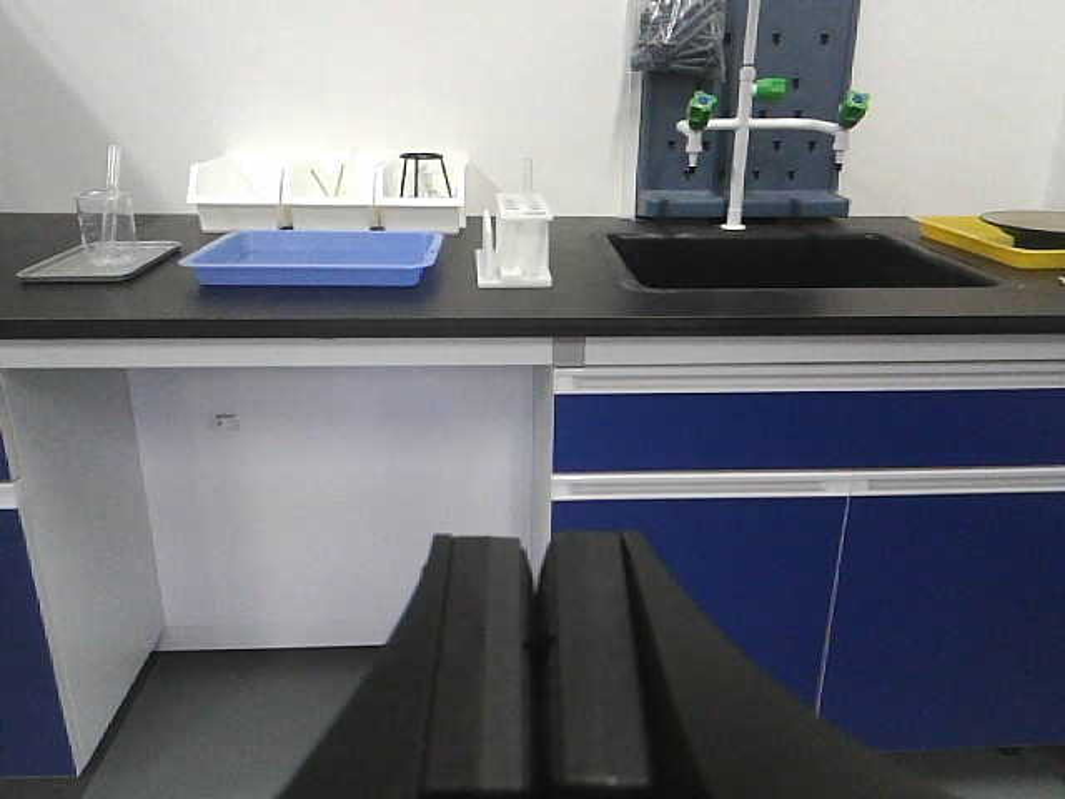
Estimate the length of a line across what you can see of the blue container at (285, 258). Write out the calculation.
Physical size ~ 33.0 cm
Edges: (187, 258), (436, 258)
Apparent size = 436 - 187 = 249 px
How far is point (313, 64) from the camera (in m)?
1.565
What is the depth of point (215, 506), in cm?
145.0
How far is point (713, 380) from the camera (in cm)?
102.4
